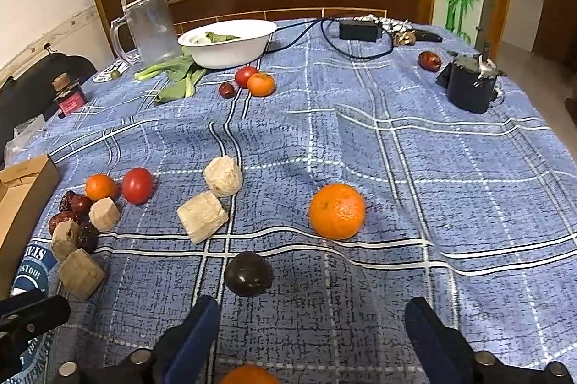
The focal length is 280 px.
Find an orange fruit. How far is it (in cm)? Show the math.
Pixel: (337, 211)
Opposite edges: (337, 183), (337, 239)
Size in the image = 239 - 183 = 56 px
True size: about 3.5 cm
Distance from the camera = focal length * true size / size in the image = 280 * 3.5 / 56 = 17.5 cm
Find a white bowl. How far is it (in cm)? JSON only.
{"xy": [224, 54], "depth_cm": 32.3}
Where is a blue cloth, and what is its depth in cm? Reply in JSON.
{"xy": [484, 222], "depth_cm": 18.5}
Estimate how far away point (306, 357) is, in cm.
14.1
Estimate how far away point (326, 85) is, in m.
0.308
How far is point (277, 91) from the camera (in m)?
0.306
